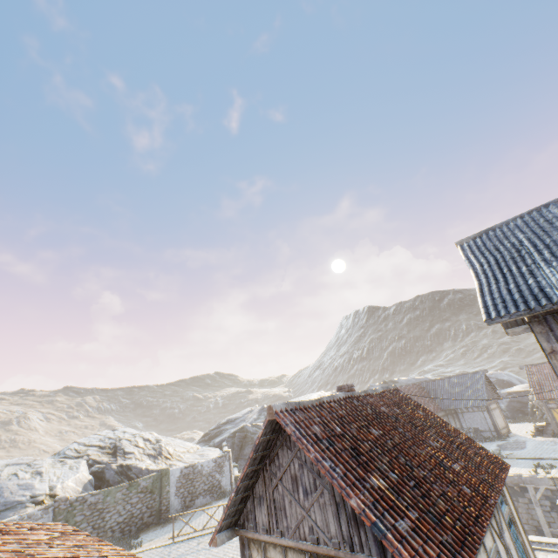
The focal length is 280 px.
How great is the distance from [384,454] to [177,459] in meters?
28.8

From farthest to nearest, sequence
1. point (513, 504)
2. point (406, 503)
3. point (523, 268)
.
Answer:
point (513, 504)
point (523, 268)
point (406, 503)

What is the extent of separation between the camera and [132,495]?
19.2 m

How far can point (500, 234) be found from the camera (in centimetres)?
843

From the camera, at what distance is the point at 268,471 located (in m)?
7.44

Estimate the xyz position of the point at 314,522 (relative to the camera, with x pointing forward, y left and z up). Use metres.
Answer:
(6.30, -0.80, -5.50)

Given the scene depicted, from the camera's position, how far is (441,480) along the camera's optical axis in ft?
22.7

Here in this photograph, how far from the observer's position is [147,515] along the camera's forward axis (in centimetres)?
1933

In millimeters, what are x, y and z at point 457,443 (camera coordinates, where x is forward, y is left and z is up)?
(9391, -6001, -5532)

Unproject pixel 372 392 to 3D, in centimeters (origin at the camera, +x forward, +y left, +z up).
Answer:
(1067, -359, -435)

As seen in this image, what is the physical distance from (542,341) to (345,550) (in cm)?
612

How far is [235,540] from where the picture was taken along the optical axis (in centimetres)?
1486

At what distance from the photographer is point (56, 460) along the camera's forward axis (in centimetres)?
2155

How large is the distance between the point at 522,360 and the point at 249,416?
225 feet

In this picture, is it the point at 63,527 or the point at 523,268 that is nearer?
the point at 523,268

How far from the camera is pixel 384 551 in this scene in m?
5.26

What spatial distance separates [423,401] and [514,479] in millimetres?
13536

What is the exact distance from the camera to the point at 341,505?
19.5ft

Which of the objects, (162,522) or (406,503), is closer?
(406,503)

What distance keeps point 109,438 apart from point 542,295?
37.0 m

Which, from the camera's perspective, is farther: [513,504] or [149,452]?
[149,452]

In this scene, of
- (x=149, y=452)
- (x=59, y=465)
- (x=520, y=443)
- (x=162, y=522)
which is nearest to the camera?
(x=162, y=522)

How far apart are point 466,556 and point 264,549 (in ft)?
16.2
